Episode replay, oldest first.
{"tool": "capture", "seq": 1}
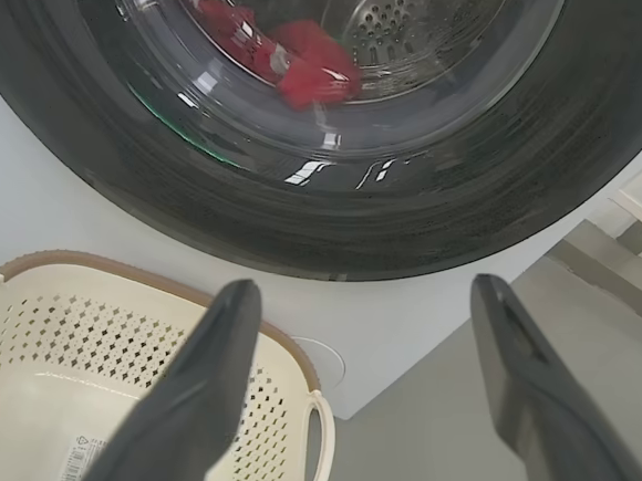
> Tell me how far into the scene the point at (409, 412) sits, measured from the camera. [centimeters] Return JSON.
{"result_cm": 80.8}
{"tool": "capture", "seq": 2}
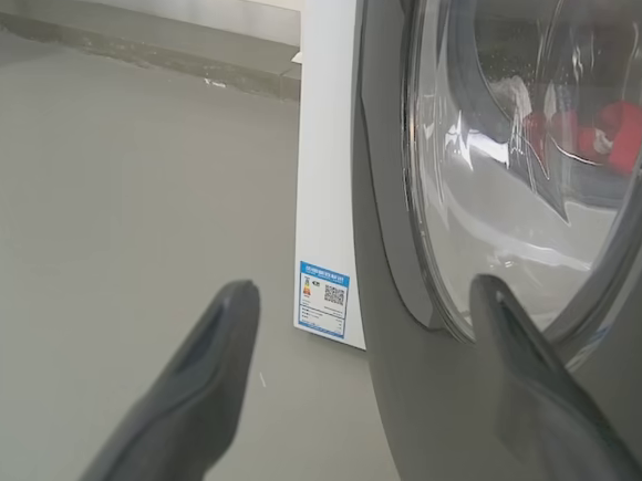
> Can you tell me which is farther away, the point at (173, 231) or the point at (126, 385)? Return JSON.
{"result": "point at (173, 231)"}
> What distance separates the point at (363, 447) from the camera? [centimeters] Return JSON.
{"result_cm": 60.4}
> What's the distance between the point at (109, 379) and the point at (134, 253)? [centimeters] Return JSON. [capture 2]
{"result_cm": 22.8}
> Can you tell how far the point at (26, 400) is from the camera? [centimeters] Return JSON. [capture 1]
{"result_cm": 51.6}
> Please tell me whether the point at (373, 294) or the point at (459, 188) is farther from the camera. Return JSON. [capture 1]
{"result": "point at (373, 294)"}
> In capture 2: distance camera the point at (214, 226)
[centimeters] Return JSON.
{"result_cm": 89.0}
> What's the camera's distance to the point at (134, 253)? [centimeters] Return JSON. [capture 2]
{"result_cm": 81.5}
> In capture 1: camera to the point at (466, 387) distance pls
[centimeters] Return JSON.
{"result_cm": 91.7}
